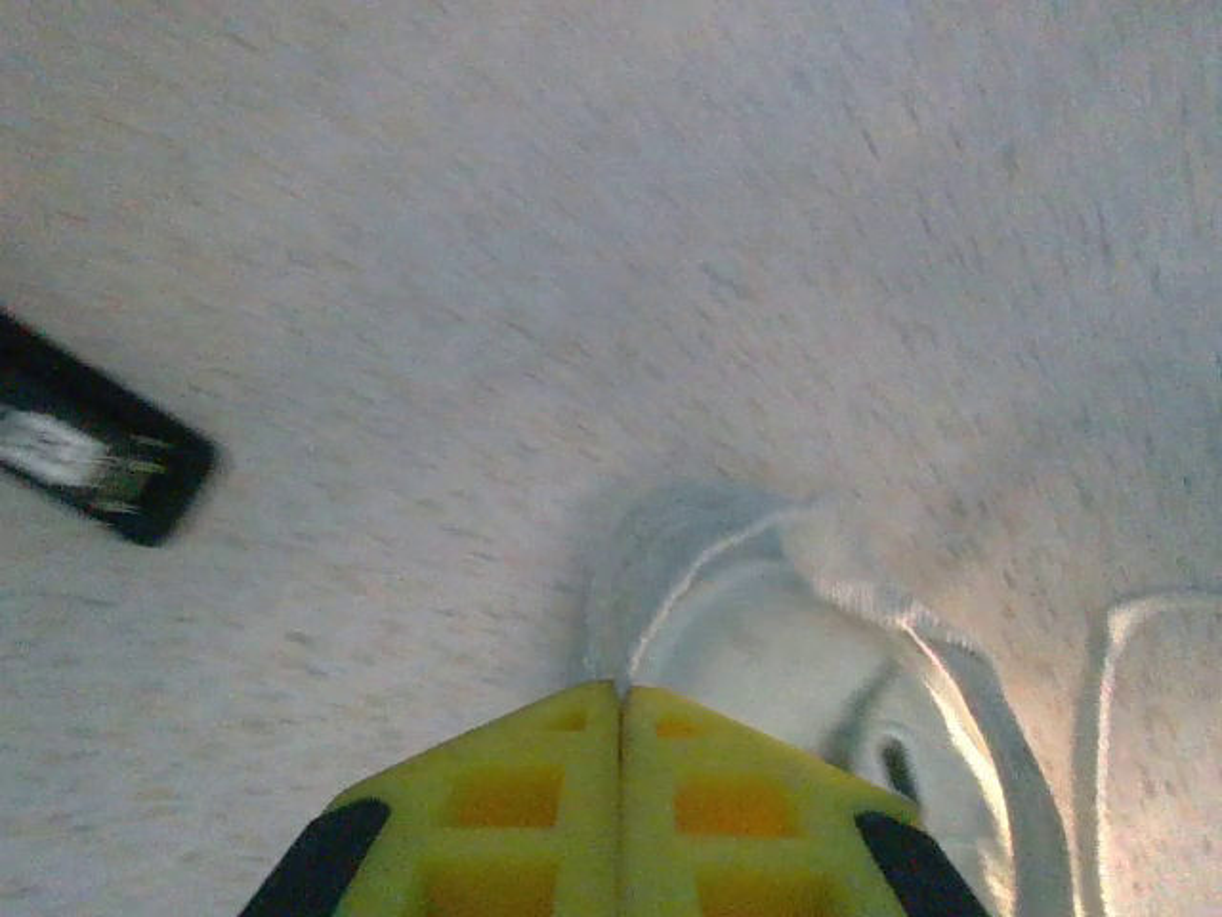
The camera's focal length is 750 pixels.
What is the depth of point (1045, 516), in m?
0.225
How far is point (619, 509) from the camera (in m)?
0.226
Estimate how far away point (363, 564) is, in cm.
22.3
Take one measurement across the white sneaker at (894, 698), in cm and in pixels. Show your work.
True size ~ 14.4 cm
Endpoints: (614, 535), (1046, 787)
Size in pixels = sqrt((1046 - 614)**2 + (787 - 535)**2) = 500 px
